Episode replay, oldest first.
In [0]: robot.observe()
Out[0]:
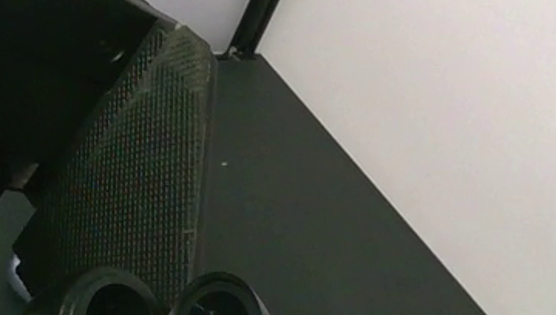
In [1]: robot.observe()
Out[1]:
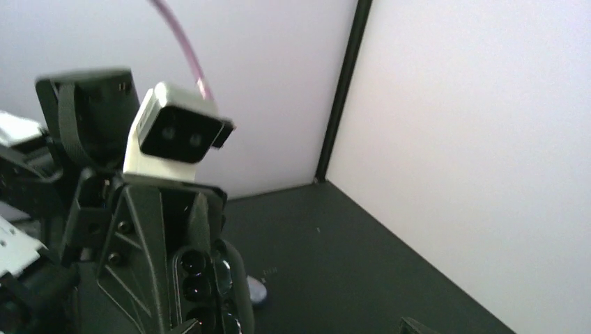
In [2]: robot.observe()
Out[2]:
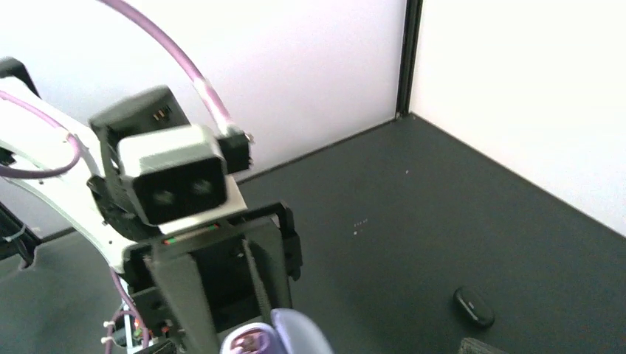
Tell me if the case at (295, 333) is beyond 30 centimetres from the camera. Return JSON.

{"value": false}

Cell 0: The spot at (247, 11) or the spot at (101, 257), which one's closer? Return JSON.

{"value": "spot at (101, 257)"}

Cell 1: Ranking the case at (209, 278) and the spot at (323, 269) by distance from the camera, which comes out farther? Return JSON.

{"value": "spot at (323, 269)"}

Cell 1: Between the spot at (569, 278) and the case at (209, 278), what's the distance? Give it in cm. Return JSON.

{"value_cm": 67.9}

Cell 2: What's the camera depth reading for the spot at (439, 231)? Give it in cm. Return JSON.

{"value_cm": 62.8}

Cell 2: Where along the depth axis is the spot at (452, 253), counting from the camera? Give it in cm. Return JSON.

{"value_cm": 58.7}

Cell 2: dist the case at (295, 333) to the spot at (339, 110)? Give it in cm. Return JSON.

{"value_cm": 82.7}

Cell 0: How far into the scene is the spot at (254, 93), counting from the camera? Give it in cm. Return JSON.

{"value_cm": 89.3}

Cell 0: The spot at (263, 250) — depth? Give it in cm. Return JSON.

{"value_cm": 67.0}

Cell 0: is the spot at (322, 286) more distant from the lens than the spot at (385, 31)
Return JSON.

{"value": false}

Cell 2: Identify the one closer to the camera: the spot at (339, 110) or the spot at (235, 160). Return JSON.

{"value": "spot at (235, 160)"}

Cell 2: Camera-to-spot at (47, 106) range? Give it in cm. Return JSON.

{"value_cm": 32.1}

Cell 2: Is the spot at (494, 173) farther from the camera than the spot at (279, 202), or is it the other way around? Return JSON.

{"value": "spot at (494, 173)"}

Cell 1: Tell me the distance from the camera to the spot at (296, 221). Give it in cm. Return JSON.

{"value_cm": 80.2}

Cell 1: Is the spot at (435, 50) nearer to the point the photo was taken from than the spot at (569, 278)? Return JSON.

{"value": false}

